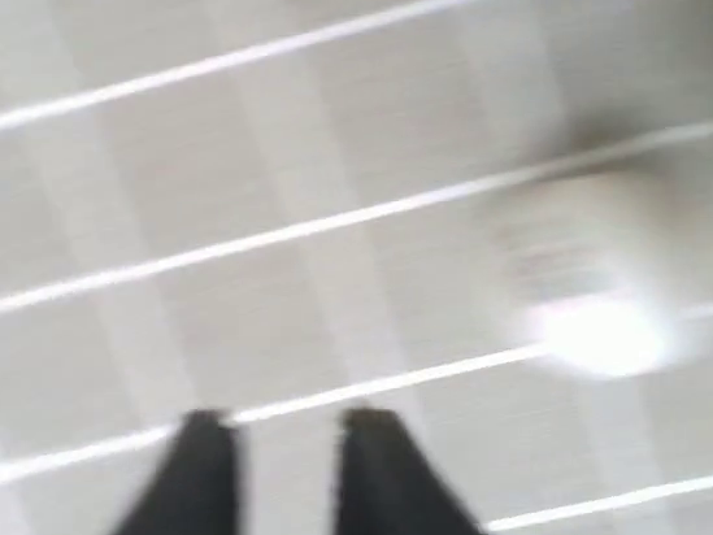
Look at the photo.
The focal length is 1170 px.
Question: what depth is point column 481, row 60 at
In cm, please. Answer in JSON.
Answer: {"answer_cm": 23.8}

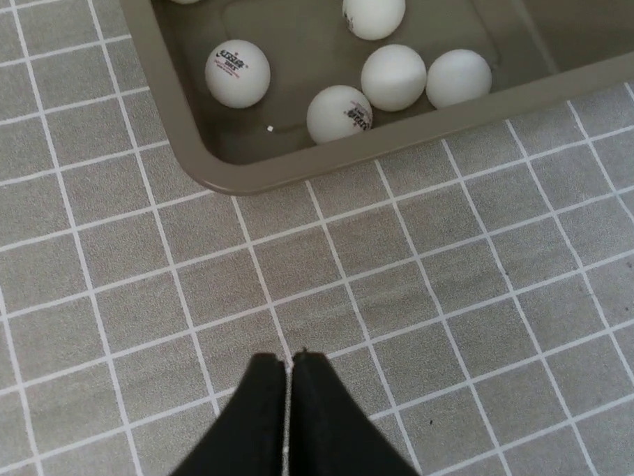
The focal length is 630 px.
Question: what depth is point column 63, row 9 at
In cm, please. Answer in JSON.
Answer: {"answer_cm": 40.8}

